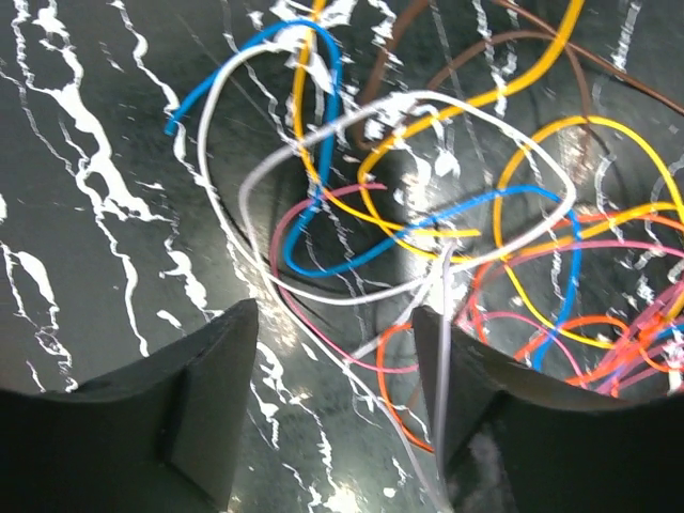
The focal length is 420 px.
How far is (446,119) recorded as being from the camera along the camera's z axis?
0.17m

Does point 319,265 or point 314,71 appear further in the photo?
point 319,265

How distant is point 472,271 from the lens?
0.631 feet

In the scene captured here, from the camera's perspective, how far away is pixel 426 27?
16.5 centimetres

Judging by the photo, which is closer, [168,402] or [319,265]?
[168,402]

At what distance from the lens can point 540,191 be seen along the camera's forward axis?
0.598 feet

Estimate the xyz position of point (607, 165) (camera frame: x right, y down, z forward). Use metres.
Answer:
(0.115, -0.041, 0.179)

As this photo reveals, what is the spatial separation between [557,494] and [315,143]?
152 millimetres

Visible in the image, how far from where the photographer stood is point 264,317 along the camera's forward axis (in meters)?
0.20

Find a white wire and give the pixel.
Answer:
[444,332]

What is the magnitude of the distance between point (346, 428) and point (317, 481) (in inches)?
1.49

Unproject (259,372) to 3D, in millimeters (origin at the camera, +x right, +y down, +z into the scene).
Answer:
(-42, 56, 207)

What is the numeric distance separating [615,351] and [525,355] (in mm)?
44

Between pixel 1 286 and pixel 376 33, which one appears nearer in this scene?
pixel 376 33

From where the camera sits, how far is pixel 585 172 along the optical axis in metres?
0.18

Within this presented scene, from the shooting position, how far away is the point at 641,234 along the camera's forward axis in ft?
0.61

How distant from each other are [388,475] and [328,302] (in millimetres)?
104

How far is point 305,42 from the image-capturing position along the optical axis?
0.17 m
